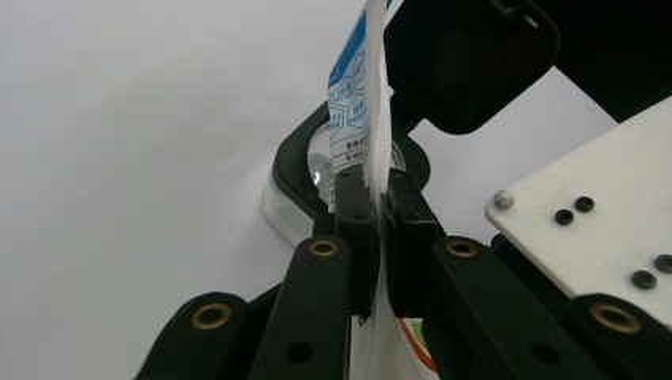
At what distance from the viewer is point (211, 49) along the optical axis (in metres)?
0.277

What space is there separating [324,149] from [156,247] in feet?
0.411

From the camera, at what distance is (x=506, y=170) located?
329 millimetres

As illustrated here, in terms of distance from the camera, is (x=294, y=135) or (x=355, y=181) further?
(x=294, y=135)

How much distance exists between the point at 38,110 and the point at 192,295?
0.157 m

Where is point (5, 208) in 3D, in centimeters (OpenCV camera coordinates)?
(-19.1, 1.0, 19.8)

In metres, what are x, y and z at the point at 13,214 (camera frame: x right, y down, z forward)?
(-0.187, 0.014, 0.198)

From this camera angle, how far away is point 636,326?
0.183ft

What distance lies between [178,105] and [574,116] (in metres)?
0.414

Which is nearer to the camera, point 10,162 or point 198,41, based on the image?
point 10,162

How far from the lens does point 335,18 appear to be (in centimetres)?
33.0

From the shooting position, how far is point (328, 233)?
88mm

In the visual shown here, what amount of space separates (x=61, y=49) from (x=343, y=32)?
22.4 centimetres

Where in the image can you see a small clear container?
(297, 170)

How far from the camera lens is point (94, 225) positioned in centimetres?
20.9

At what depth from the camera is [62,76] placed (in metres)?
0.234

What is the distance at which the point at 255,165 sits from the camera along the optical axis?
254mm

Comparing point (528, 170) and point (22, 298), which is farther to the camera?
point (528, 170)
